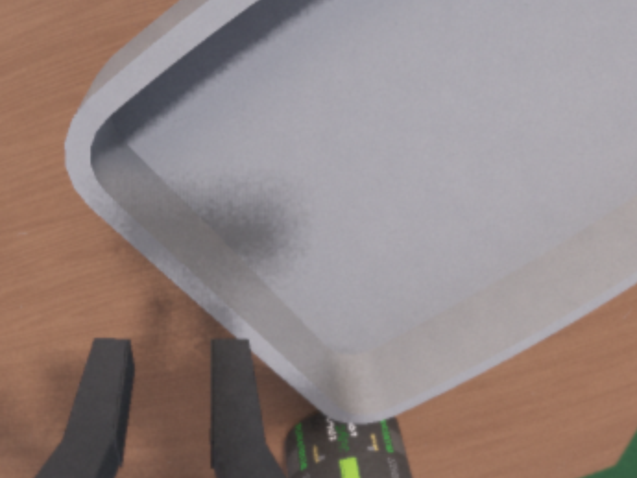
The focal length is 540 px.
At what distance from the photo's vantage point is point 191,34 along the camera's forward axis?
0.13 metres

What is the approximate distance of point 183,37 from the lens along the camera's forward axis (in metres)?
0.13

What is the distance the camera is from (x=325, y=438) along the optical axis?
0.937 ft

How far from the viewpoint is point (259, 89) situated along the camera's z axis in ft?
0.60

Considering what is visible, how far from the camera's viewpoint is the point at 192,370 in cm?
27.0

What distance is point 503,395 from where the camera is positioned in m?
0.33

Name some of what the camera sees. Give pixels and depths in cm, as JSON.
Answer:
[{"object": "tray", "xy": [460, 102], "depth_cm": 20.0}]

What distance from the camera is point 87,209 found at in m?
0.20

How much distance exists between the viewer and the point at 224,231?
0.714ft
